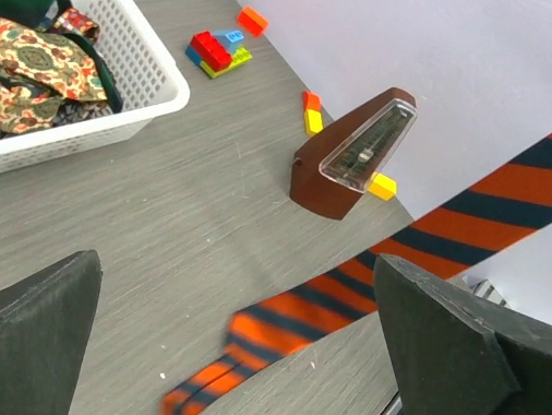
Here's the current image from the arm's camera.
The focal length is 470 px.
<question>After spinning the image a full circle, would the small wooden block at [383, 188] lie left or right of centre?</question>
<answer>Right</answer>
<question>With columns numbered from the left edge, is the column shift that would bring the small wooden block at [383, 188] to the centre negative or positive?</question>
<answer>Negative</answer>
